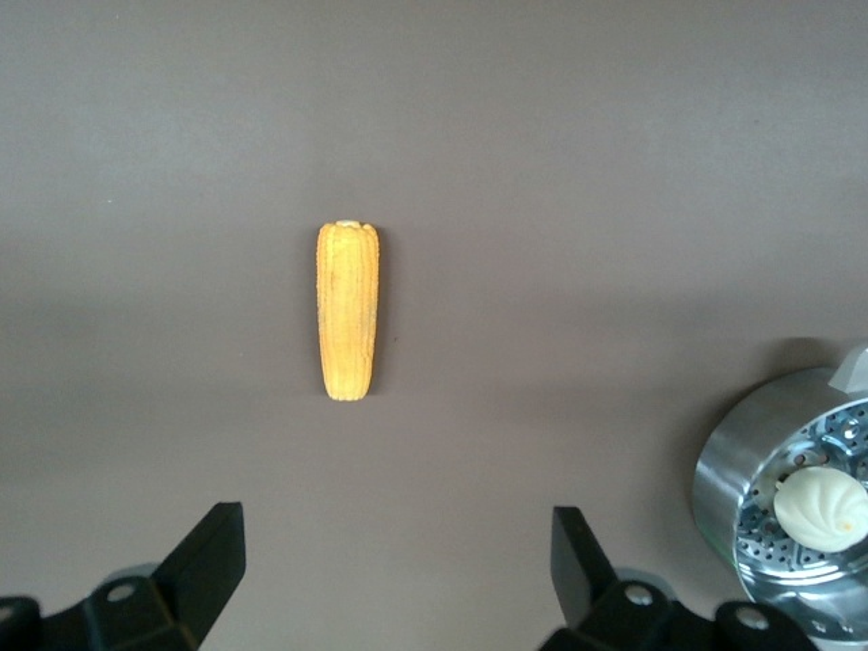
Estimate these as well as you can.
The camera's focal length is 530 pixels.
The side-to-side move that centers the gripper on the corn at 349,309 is 6 cm to the left.
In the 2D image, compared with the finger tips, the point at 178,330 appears higher.
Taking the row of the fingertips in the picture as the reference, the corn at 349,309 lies above it.
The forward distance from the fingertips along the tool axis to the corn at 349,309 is 28 cm.
